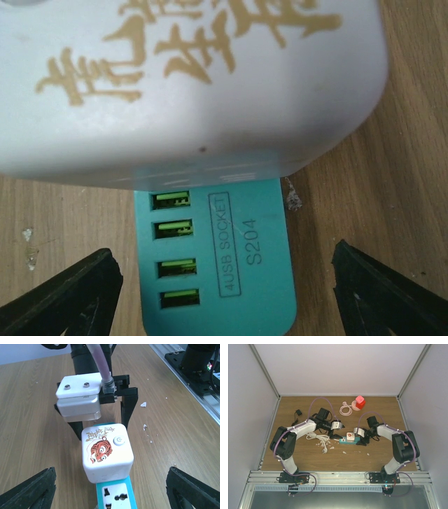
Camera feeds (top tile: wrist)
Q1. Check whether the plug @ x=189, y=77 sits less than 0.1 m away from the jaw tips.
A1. Yep.

